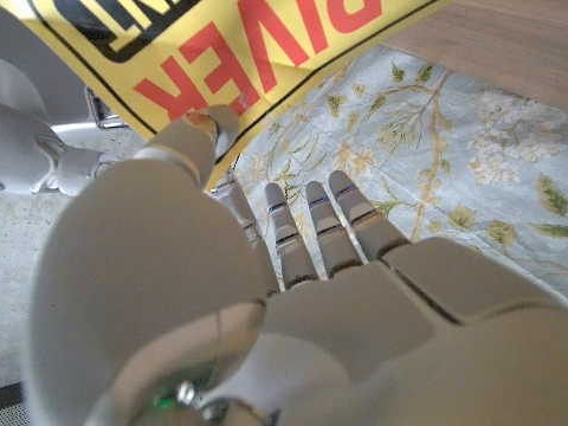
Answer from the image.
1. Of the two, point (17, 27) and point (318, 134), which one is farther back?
Point (318, 134) is further away.
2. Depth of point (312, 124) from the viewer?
The camera is 24.6 in from point (312, 124).
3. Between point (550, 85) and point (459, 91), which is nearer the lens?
Point (550, 85) is closer.
